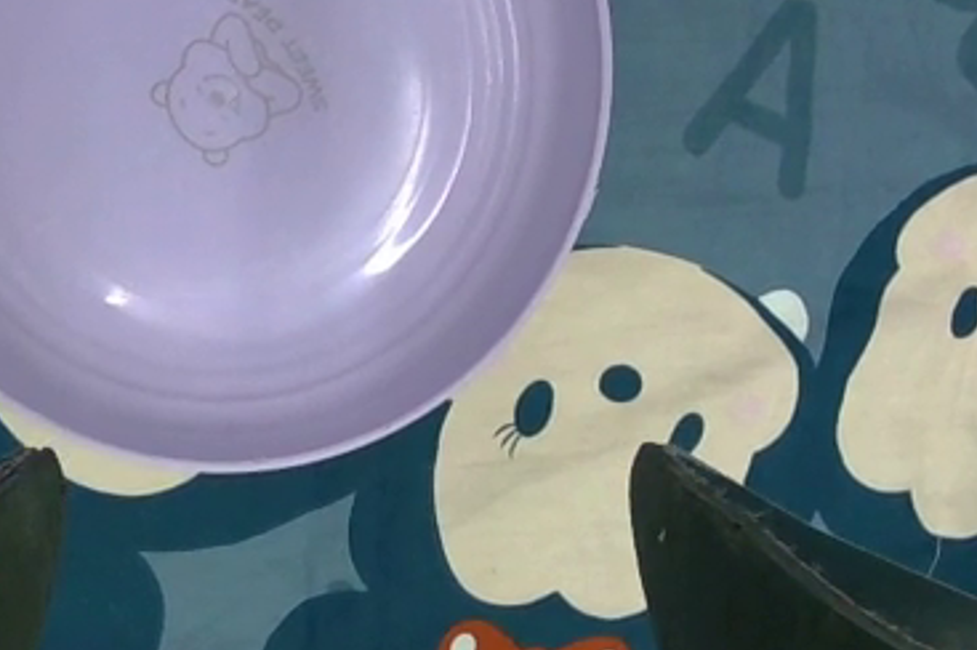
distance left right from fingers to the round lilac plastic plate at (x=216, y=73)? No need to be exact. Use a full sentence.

The TCP must translate sideways to align with the round lilac plastic plate, by 34 mm left.

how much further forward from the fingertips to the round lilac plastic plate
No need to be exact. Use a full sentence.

Measured along the approach axis, the fingertips are short of the round lilac plastic plate by 152 mm.

